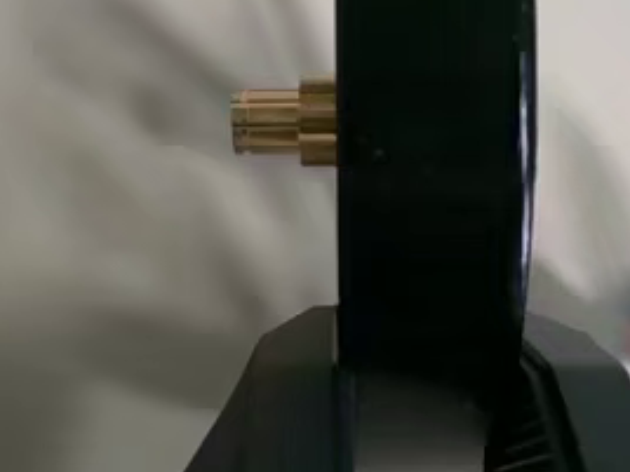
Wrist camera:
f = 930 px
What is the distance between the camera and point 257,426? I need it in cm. Close to 7.1 centimetres.
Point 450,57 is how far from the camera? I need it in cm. The camera is 7.2 centimetres from point 450,57.
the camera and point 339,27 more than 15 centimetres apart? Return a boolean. False
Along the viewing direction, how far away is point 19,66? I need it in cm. The camera is 12.9 centimetres from point 19,66.
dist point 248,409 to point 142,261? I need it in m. Roughly 0.063 metres.
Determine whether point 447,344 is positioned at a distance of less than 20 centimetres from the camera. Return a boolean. True
